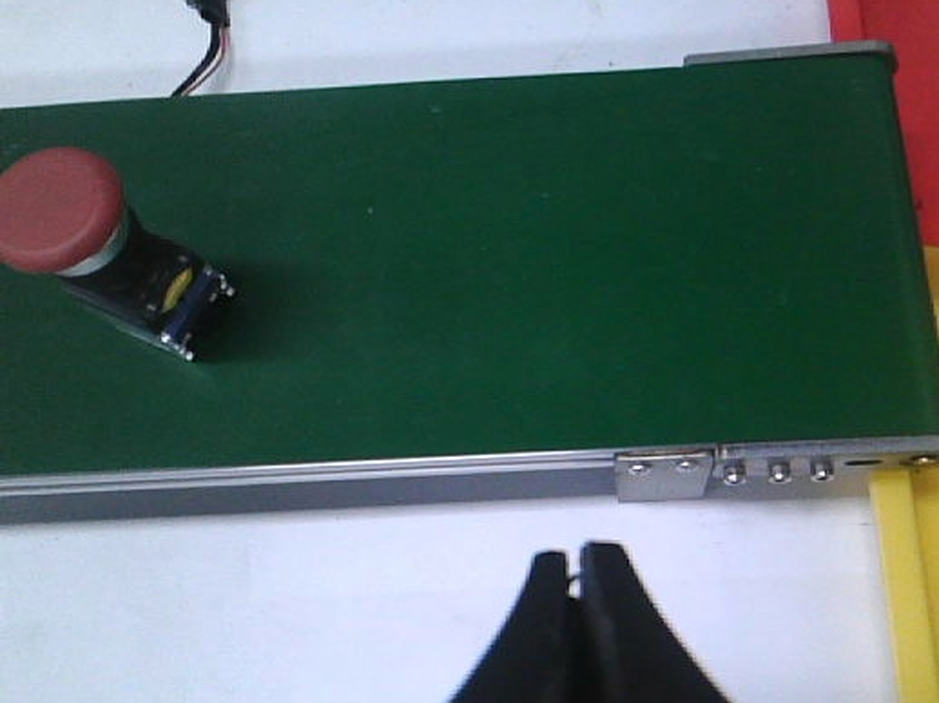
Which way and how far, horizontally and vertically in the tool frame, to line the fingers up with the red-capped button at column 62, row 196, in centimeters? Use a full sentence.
The in-plane displacement from the gripper axis to the red-capped button at column 62, row 196 amounts to 14.1 centimeters left and 3.1 centimeters up.
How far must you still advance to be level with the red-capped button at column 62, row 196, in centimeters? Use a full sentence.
The forward distance from the fingertips along the approach axis to the red-capped button at column 62, row 196 is 14.3 centimeters.
